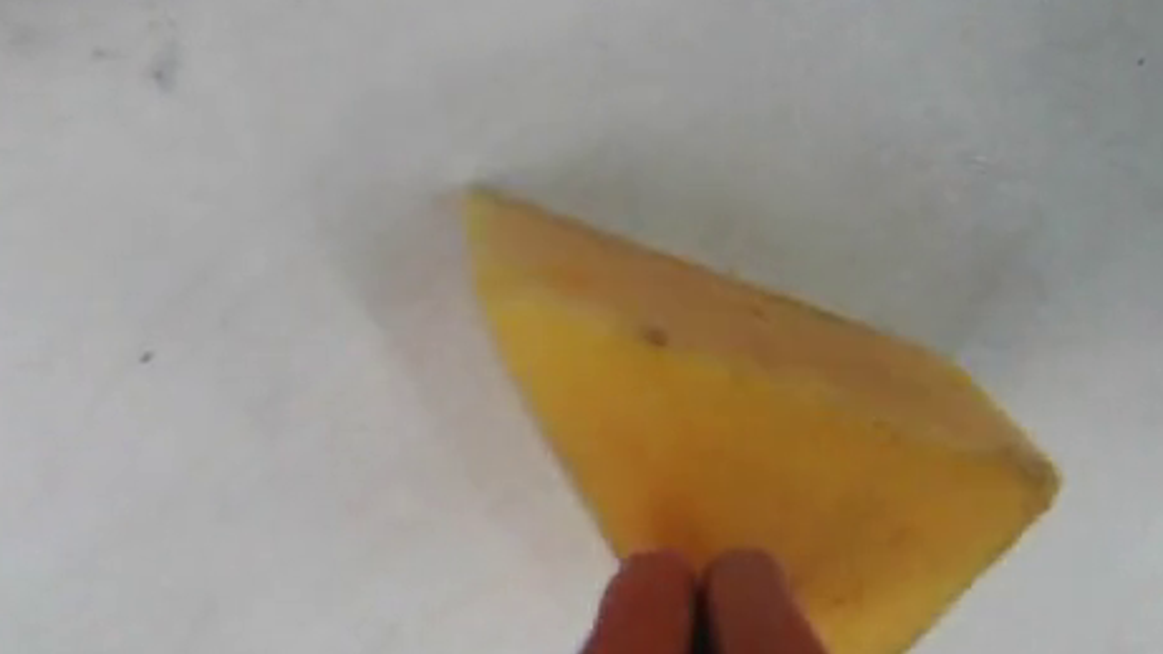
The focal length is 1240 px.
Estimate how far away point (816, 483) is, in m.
0.132
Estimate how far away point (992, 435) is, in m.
0.144
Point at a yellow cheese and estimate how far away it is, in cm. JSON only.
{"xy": [720, 415], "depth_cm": 12.8}
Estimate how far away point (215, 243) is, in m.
0.138
